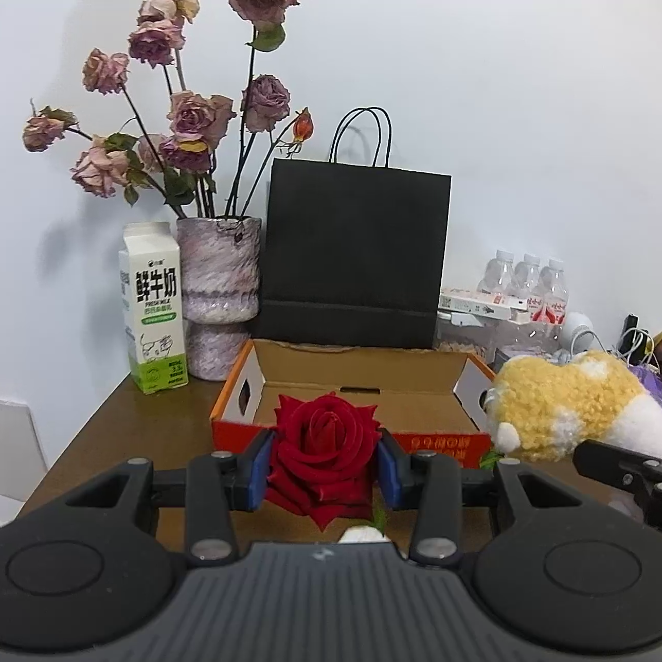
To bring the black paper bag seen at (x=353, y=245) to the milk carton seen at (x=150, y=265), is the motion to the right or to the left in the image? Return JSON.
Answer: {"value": "left"}
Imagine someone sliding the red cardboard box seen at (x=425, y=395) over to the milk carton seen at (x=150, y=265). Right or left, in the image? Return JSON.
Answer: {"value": "left"}
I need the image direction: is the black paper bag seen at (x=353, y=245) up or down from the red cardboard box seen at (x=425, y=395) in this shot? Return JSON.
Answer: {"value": "up"}
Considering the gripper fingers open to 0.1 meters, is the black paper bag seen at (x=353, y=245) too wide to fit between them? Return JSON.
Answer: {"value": true}
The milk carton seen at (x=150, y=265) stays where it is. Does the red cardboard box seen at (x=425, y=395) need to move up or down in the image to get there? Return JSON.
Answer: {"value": "up"}
